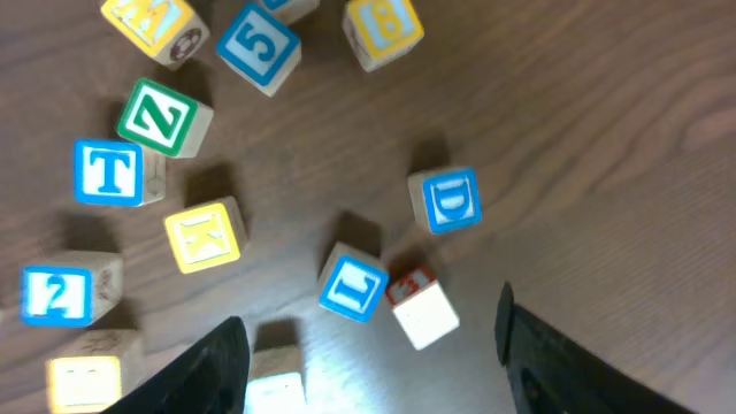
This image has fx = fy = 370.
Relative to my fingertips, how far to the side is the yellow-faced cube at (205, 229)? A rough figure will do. left: 8 centimetres
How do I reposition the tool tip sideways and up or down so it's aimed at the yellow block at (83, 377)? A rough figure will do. left: 14 centimetres; down: 9 centimetres
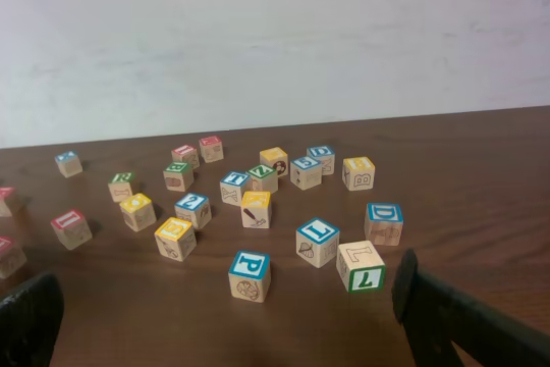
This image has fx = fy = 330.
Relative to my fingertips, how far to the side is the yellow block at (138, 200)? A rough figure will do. left: 11 centimetres
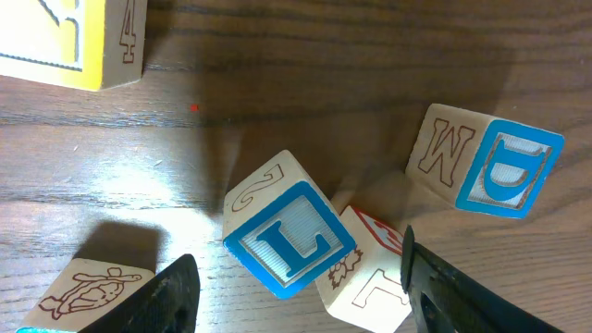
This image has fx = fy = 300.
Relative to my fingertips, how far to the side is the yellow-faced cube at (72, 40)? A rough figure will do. left: 5 centimetres
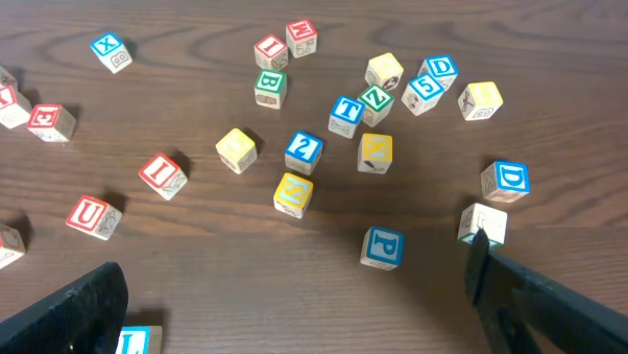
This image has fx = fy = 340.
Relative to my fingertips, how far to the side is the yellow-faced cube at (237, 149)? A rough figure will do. left: 6 centimetres
